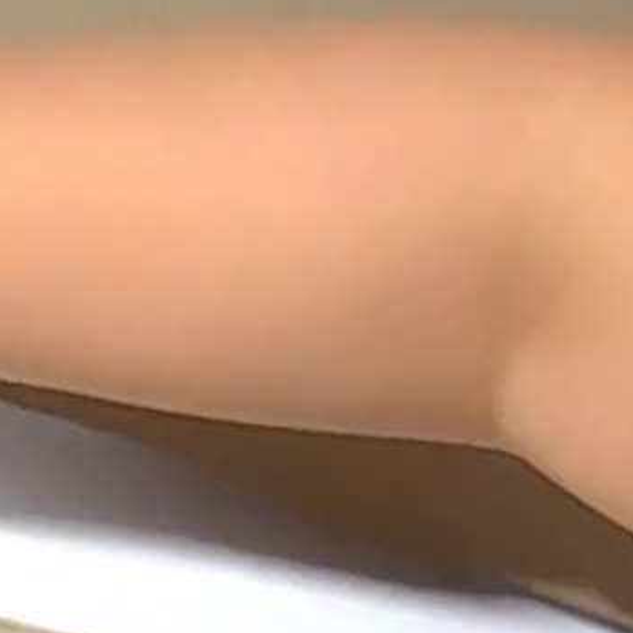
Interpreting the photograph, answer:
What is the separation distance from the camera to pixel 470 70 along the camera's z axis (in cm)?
25.3

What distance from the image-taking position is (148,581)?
40.5 cm

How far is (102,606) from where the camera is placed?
404mm

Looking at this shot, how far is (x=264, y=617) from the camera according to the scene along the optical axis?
400 millimetres

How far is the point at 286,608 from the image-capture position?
1.314 feet

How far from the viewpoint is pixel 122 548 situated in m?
0.409

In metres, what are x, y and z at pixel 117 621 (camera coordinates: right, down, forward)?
(-0.060, 0.092, 0.402)

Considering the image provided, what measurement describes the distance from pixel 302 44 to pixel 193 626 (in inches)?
7.99

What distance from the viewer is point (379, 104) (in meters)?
0.257

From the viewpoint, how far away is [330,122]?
0.261 meters

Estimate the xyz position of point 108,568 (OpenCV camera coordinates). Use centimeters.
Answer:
(-6.3, 7.7, 40.7)

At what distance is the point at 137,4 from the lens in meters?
0.524

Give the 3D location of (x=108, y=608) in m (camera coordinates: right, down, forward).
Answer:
(-0.063, 0.088, 0.403)
